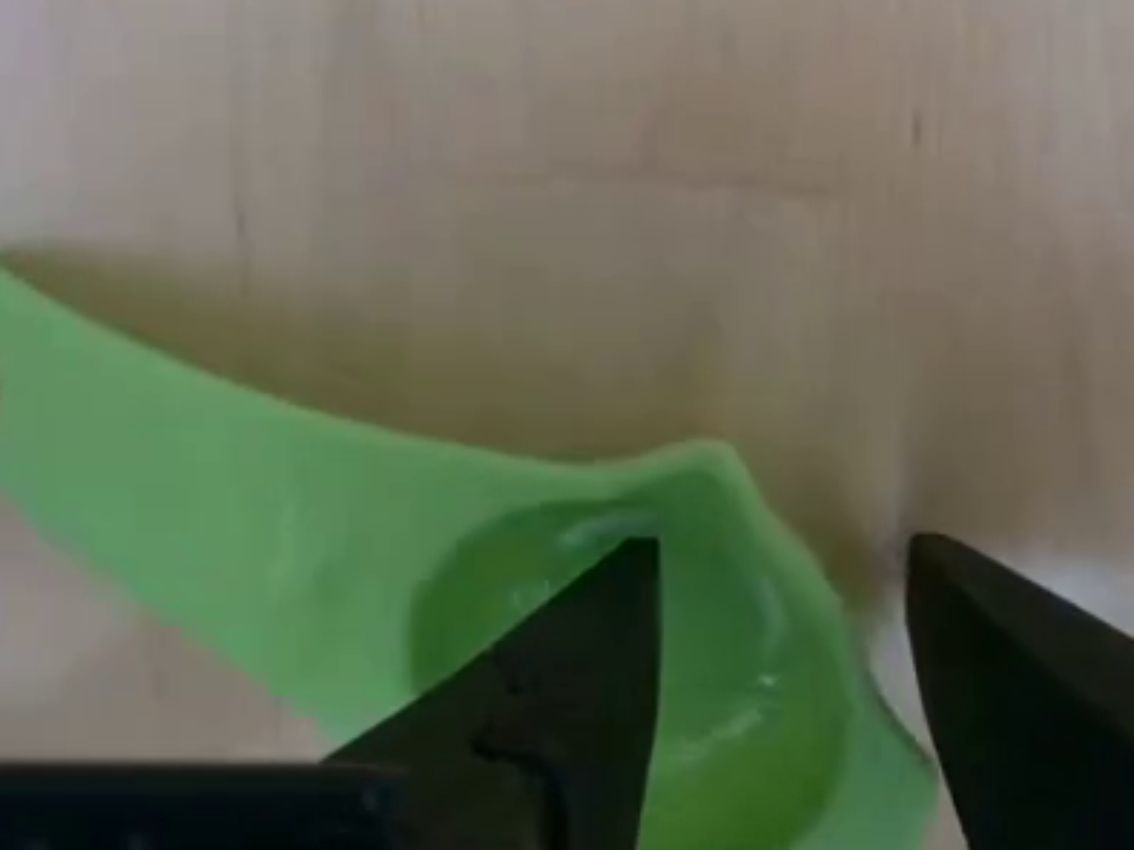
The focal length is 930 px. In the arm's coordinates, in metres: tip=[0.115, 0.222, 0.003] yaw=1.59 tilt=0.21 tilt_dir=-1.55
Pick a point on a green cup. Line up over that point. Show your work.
Green cup: at (753, 704)
Going straight down, the gripper lands at: (782, 571)
Error right in the picture ≈ -0.002 m
Error up in the picture ≈ -0.020 m
Picture right, in the arm's axes = (cos(yaw), sin(yaw)) = (cos(1.59), sin(1.59)) = (-0.019, 1.000)
Picture up, in the arm's axes = (-sin(yaw), cos(yaw)) = (-1.000, -0.019)
Move = error right × picture right + error up × picture up = -0.002 × (-0.019, 1.000) + (-0.020) × (-1.000, -0.019) = (0.020, -0.002) m
Goal = tip + move = (0.115, 0.222) + (0.020, -0.002) = (0.135, 0.220) m
Length of the move = √(0.020² + (-0.002)²) = 0.02010 m
Lined up before the move (within 0.02 m)? 0.02010 ≥ 0.02, so no
